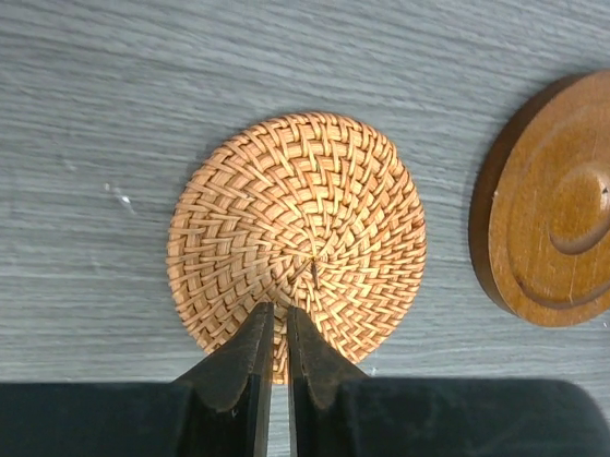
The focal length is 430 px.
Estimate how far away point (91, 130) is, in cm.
12.4
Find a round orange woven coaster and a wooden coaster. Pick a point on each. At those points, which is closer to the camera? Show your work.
Round orange woven coaster: pixel (301, 213), depth ≈ 14.3 cm
Wooden coaster: pixel (551, 207), depth ≈ 17.8 cm
Comparison: 14.3 < 17.8
Answer: round orange woven coaster
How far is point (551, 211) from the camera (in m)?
0.179
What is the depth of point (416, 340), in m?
0.185
